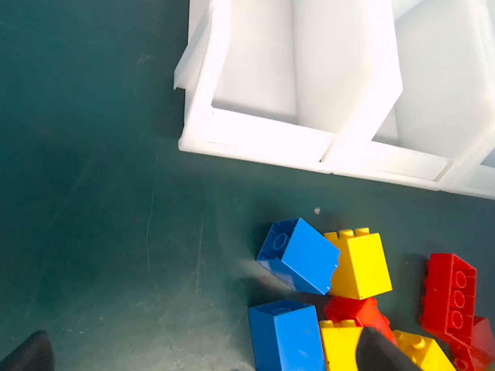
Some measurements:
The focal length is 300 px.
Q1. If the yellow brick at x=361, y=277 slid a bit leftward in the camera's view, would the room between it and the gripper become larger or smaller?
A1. smaller

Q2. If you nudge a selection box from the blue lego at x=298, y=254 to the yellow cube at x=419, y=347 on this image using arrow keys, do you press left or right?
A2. right

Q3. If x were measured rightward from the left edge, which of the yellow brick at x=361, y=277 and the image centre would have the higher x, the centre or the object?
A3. the object

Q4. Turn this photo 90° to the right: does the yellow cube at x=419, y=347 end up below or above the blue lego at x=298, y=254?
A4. below

